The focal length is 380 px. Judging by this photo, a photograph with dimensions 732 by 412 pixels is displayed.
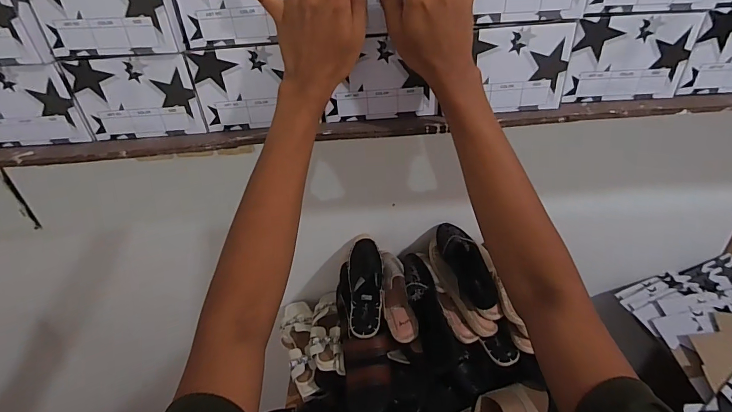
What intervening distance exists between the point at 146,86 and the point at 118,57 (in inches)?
1.58

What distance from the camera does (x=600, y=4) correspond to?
0.430 meters

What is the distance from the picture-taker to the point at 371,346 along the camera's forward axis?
87.3cm

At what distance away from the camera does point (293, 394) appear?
0.994 meters

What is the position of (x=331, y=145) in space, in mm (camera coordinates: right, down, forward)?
(-78, -135, 862)

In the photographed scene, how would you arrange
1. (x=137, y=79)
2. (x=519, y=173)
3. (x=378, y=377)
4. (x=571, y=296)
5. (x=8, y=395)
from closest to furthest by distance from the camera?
(x=571, y=296), (x=519, y=173), (x=137, y=79), (x=378, y=377), (x=8, y=395)

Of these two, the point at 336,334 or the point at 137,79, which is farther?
the point at 336,334

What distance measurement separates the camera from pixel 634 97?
493 mm

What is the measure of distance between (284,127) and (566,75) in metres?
0.351

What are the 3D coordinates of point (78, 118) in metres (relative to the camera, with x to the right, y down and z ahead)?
(-0.368, -0.111, 0.491)

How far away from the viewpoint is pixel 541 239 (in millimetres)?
390

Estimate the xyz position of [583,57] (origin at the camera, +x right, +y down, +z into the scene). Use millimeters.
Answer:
(265, -182, 468)

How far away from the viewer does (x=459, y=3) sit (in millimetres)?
382

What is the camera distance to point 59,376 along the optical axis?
1.281m

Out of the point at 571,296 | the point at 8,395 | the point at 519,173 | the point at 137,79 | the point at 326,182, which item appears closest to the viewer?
the point at 571,296

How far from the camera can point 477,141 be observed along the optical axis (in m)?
0.412

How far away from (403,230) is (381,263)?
0.337 ft

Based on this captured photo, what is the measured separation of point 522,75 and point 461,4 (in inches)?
5.12

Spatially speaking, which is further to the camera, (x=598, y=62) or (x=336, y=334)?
(x=336, y=334)

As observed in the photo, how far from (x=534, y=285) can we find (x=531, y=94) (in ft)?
0.784

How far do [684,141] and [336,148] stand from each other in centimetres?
111.1

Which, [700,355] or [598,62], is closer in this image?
[598,62]

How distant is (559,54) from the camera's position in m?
0.450
